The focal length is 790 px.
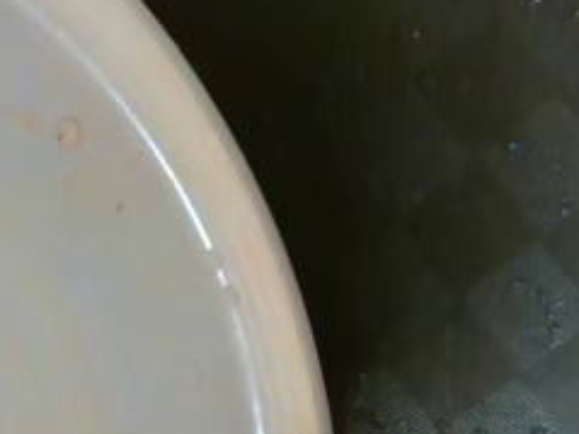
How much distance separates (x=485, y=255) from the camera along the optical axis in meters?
0.100

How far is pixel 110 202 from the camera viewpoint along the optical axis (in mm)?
100

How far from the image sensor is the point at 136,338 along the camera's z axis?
10.2 centimetres

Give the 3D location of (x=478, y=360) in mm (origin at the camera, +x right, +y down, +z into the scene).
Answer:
(25, 19, 102)

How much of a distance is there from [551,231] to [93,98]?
60mm

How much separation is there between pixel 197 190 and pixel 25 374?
3.6 centimetres

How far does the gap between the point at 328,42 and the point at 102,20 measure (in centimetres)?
2.8

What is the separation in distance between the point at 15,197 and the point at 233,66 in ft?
0.107

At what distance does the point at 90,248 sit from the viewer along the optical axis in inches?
3.99

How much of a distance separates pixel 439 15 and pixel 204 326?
0.159ft

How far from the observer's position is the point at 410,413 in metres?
0.104

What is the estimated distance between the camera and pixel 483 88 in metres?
0.097

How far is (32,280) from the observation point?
0.104 metres

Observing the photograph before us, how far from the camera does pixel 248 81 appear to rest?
0.102 metres

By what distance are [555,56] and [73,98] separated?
0.060 m

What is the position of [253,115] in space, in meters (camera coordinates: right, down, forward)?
(-0.005, -0.013, 0.102)

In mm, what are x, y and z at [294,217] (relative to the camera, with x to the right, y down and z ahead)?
(1, 0, 103)

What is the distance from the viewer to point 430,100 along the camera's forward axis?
99 millimetres
